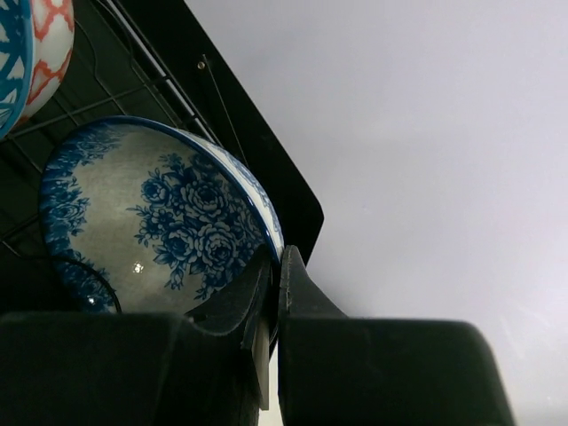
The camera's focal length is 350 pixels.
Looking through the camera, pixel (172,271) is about 17.7 cm away.
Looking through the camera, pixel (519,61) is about 29.4 cm away.
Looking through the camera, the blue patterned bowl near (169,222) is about 17.3 cm away.
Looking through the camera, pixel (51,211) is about 16.1 cm away.
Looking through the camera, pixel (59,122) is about 21.6 cm away.
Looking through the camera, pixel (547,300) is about 40.1 cm away.
